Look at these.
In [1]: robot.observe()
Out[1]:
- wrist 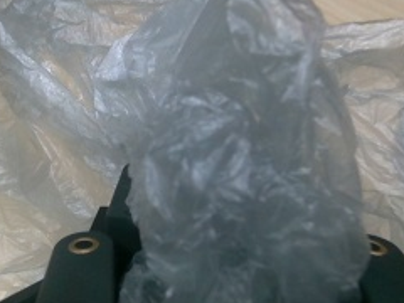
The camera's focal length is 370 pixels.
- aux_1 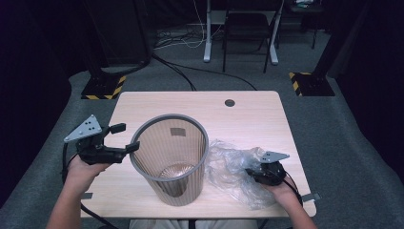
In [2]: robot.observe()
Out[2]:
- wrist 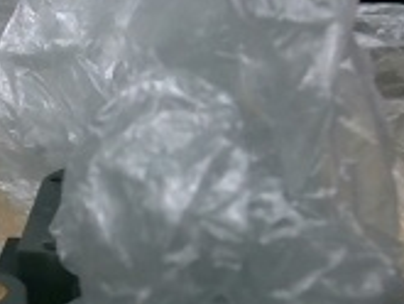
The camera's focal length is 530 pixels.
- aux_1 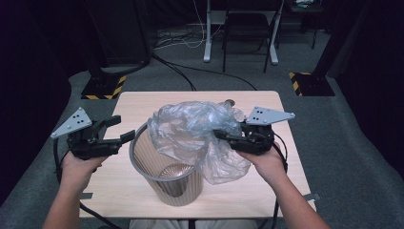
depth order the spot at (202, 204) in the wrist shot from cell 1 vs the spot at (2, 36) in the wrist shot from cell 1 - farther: The spot at (2, 36) in the wrist shot from cell 1
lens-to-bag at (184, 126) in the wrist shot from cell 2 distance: 8.1cm
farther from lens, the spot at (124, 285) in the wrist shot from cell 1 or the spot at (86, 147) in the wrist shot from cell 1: The spot at (86, 147) in the wrist shot from cell 1
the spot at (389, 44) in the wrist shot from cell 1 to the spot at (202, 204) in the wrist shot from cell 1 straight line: 16.2cm
